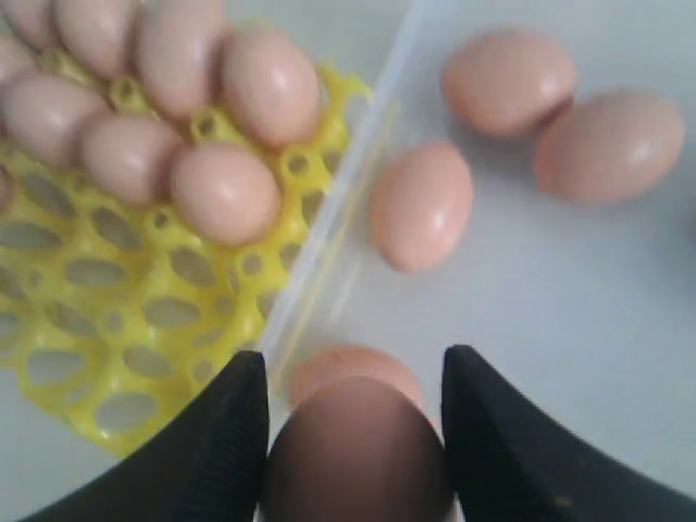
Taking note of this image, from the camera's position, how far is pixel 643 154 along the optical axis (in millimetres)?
206

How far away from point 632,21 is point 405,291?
0.172 metres

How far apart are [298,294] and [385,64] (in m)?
0.131

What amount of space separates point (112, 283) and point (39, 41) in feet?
0.420

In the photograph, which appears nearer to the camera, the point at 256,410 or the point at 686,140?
the point at 256,410

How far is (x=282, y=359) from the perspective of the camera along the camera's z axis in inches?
10.41

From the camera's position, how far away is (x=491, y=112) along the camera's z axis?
234mm

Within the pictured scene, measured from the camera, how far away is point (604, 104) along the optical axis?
0.218 m

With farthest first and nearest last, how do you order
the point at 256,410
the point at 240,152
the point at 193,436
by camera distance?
the point at 240,152
the point at 256,410
the point at 193,436

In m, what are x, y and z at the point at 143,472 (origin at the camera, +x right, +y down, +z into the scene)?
(-0.026, 0.030, 0.069)

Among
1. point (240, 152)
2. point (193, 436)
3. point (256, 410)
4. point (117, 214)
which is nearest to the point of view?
point (193, 436)

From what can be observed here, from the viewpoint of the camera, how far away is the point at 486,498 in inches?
2.52

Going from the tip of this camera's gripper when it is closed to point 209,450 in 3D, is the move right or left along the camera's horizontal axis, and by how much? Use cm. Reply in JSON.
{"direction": "left", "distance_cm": 2.0}

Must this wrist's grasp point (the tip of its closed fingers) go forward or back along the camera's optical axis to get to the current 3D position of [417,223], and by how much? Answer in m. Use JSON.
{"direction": "forward", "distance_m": 0.108}

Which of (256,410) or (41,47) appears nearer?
(256,410)

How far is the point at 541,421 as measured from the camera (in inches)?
3.14

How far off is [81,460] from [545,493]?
0.917 ft

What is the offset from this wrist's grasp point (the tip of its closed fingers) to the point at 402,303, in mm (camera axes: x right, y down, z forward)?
(26, -2, 140)

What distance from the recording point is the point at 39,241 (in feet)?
0.908

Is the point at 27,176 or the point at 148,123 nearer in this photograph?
the point at 148,123

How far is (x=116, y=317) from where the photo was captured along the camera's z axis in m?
0.250

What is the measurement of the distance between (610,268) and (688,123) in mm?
76

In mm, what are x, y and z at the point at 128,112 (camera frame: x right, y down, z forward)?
(-99, -58, 247)

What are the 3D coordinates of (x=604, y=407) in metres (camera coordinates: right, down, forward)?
(0.111, 0.072, 0.233)

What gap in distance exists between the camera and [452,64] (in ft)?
0.807

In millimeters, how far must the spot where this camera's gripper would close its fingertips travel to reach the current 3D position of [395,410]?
32

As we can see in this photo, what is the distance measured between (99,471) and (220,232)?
14.6 cm
